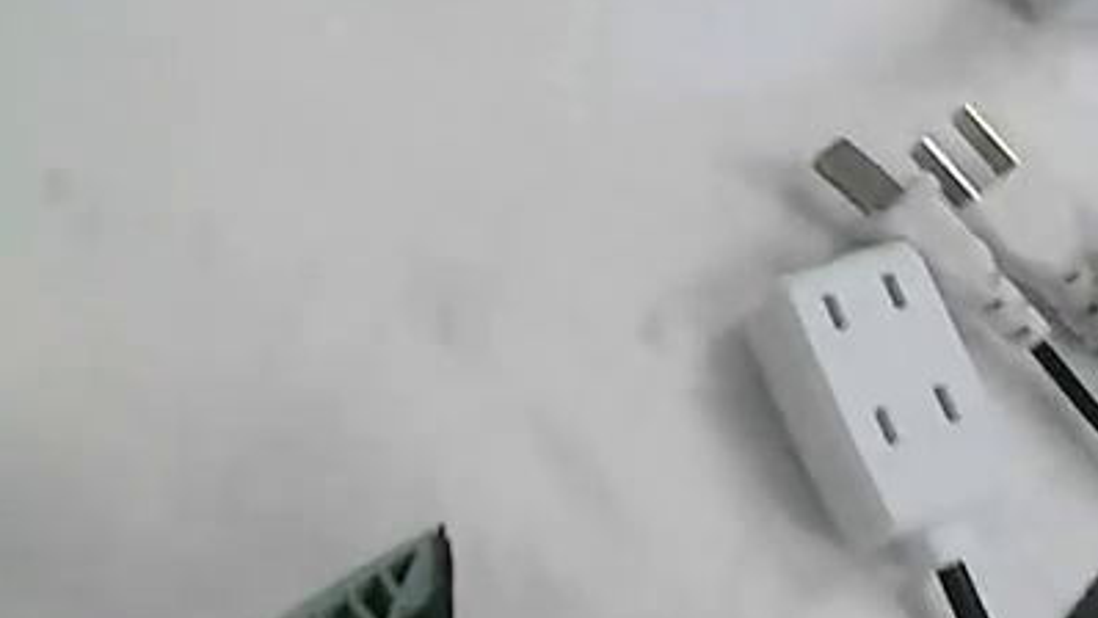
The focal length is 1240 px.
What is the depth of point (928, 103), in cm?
25.9
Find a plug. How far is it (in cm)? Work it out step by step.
Position in the image: (859, 346)
Edge pixels: (821, 267), (954, 559)
Size in pixels = sqrt((954 - 821)**2 + (559 - 267)**2) = 321 px
Real size ~ 5.7 cm
Distance from the camera = focal length * real size / size in pixels = 1240 * 5.7 / 321 = 22.0 cm
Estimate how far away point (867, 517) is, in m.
0.220
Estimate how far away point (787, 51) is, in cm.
25.9
